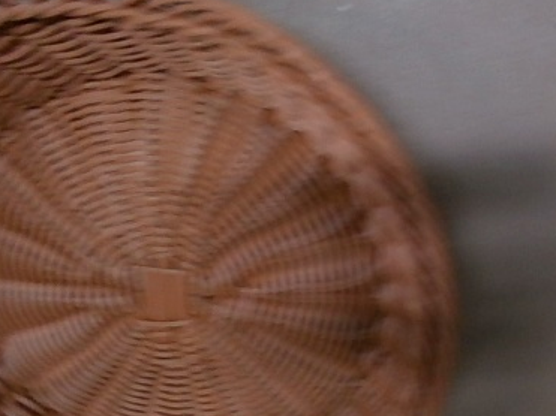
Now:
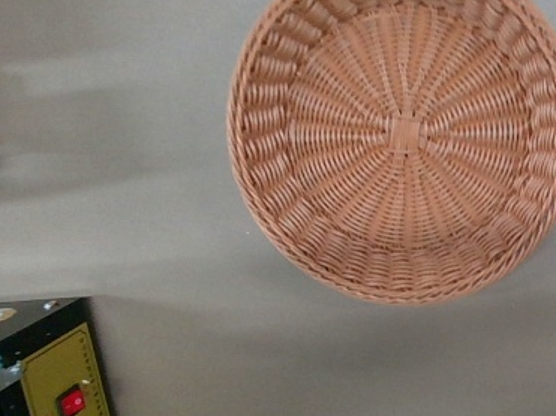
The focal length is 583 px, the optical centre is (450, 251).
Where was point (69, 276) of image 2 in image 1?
out of view
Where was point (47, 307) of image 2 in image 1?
out of view
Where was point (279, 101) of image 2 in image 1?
out of view
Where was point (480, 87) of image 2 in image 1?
[287, 211]
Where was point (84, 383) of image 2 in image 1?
out of view
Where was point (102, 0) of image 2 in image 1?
out of view
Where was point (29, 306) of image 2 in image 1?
out of view
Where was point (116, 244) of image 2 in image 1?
out of view
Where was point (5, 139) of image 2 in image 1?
out of view
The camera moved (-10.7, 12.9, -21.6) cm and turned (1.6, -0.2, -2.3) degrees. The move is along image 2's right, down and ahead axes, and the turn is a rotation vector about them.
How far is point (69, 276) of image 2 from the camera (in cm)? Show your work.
Same point in image 1: out of view, so can't triangulate
Depth ≈ 56.7 cm
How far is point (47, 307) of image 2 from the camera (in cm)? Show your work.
Same point in image 1: out of view, so can't triangulate
Depth ≈ 53.9 cm
